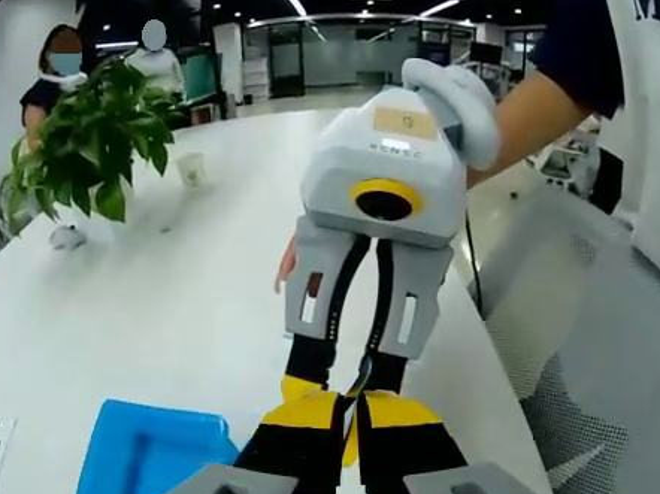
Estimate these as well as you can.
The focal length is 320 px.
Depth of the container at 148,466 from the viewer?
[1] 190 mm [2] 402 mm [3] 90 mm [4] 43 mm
[1] 190 mm
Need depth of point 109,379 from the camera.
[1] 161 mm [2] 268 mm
[2] 268 mm
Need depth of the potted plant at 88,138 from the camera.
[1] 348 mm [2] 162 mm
[1] 348 mm
